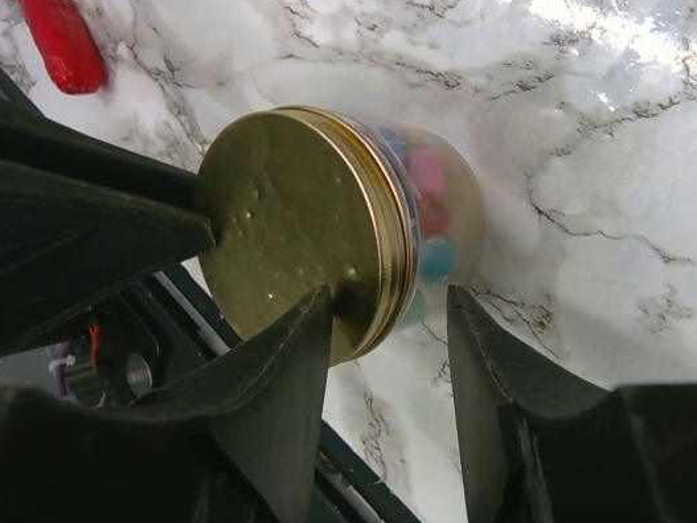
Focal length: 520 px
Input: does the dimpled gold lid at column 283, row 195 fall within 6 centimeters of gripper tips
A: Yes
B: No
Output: A
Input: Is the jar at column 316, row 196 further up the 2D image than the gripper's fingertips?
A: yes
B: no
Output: A
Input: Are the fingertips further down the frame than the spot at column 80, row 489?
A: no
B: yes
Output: A
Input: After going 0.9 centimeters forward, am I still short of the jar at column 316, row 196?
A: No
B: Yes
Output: B
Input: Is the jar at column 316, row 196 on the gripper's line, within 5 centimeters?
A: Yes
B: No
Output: A
